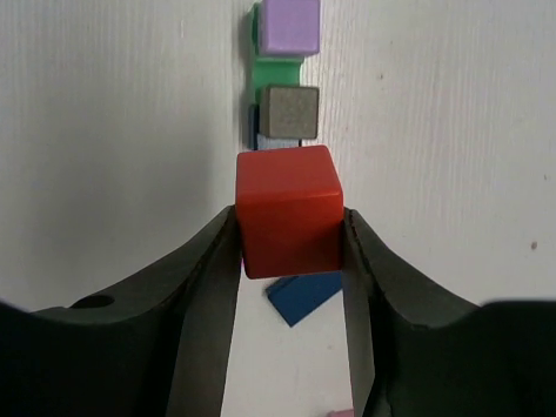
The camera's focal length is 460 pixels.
Would it be accurate to say the red cube near (289, 203) is farther from the camera than the loose blue block near (303, 297)?
A) yes B) no
B)

After applying np.flipud to the image, which would appear lower, the red cube near (289, 203) or the loose blue block near (303, 297)?
A) the red cube B) the loose blue block
A)

